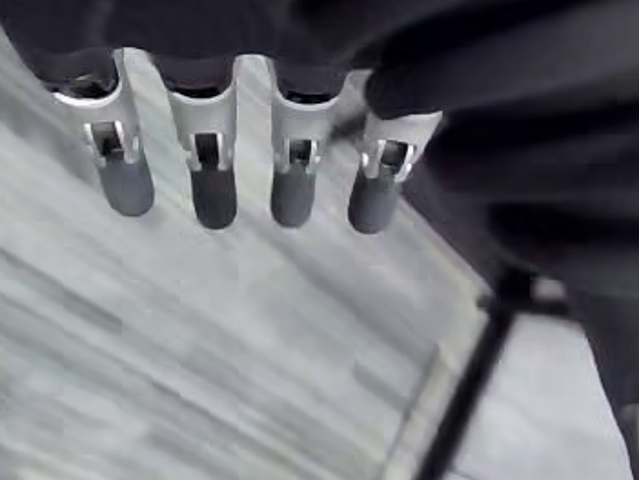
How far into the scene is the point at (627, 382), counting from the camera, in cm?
9.9 centimetres
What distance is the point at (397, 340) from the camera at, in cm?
84.6 centimetres
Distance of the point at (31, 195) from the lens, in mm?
543 millimetres
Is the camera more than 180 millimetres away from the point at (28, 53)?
no
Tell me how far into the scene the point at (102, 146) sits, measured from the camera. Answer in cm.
13.1 centimetres
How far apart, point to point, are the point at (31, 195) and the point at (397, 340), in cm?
54.8 centimetres
